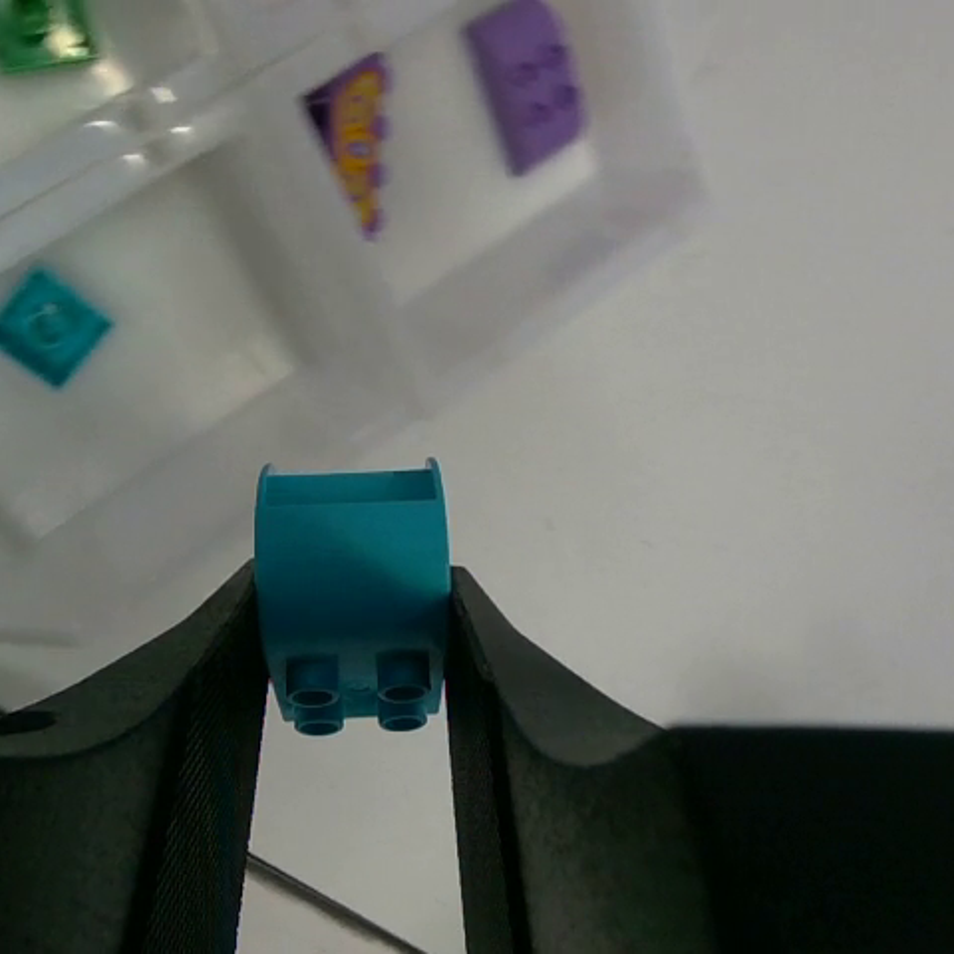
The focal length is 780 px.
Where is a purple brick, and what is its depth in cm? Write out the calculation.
Pixel: (523, 60)
Endpoints: (487, 97), (572, 69)
Apparent size = √((572 - 487)² + (97 - 69)²) = 89 px
Actual size ≈ 3.4 cm
Depth = focal length · actual size / apparent size = 780 · 3.4 / 89 = 29.8 cm
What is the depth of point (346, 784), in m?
0.42
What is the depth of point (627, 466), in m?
0.41
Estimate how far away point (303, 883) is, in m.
0.43
